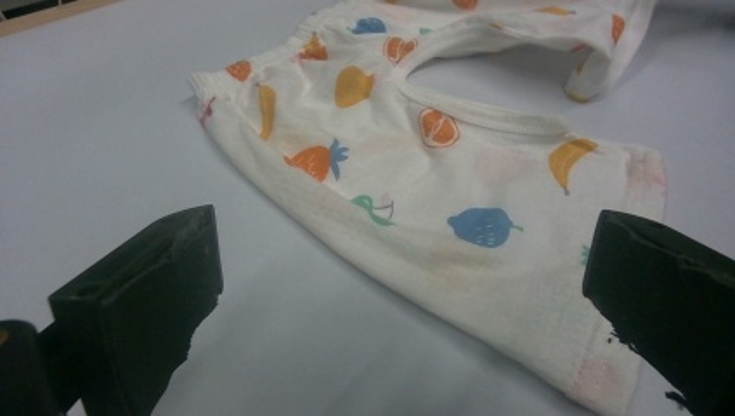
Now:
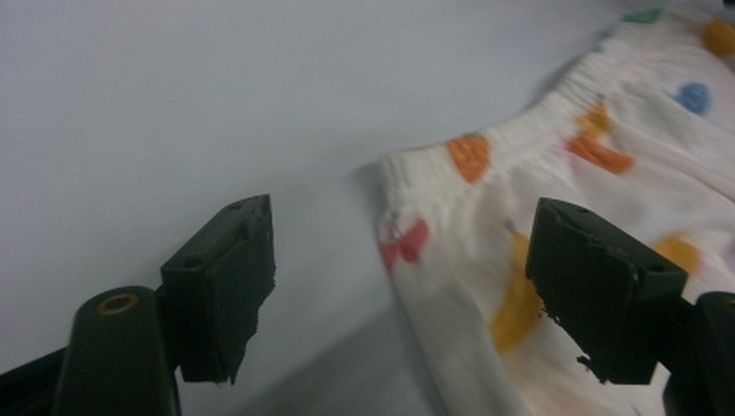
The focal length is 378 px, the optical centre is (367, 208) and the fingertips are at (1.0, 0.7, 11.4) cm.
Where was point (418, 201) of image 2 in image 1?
[213, 92]
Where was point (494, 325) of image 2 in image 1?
[262, 131]
